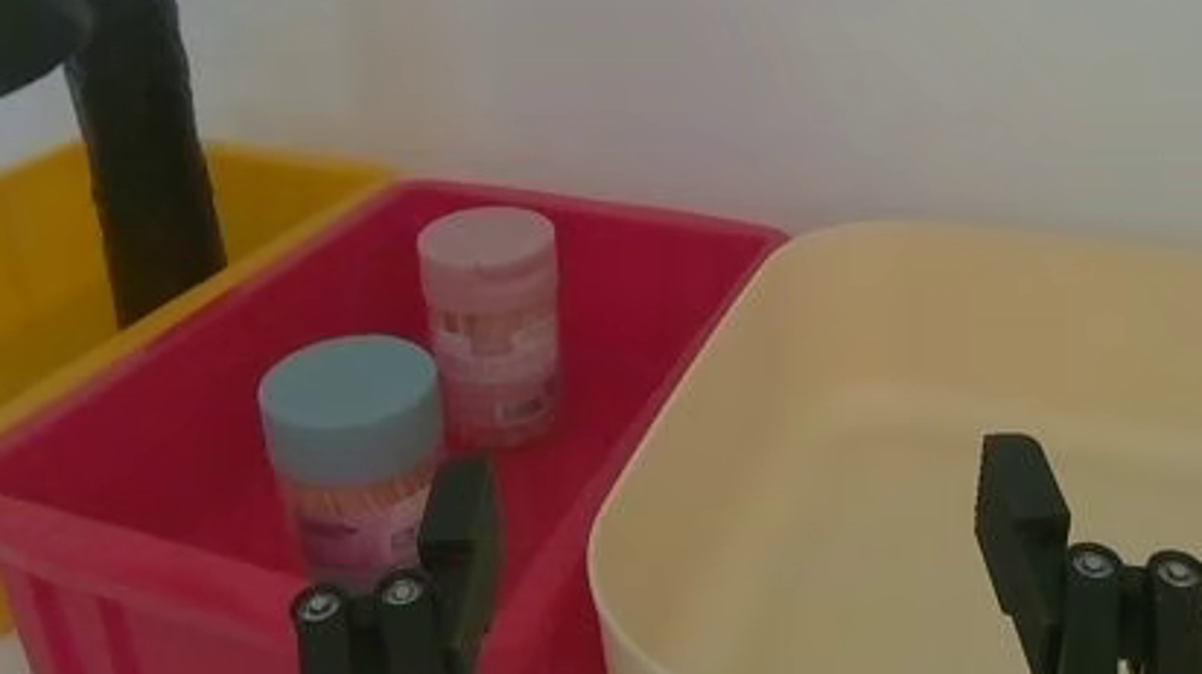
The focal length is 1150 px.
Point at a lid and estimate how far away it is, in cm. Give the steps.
Position in the image: (348, 404)
Endpoints: (263, 420), (440, 401)
Apparent size = √((440 − 263)² + (420 − 401)²) = 178 px
Actual size ≈ 4.7 cm
Distance = focal length × actual size ÷ apparent size = 1150 × 4.7 ÷ 178 = 30.4 cm
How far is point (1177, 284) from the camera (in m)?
0.411
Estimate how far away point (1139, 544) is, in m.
0.380
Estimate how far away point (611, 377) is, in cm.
46.5
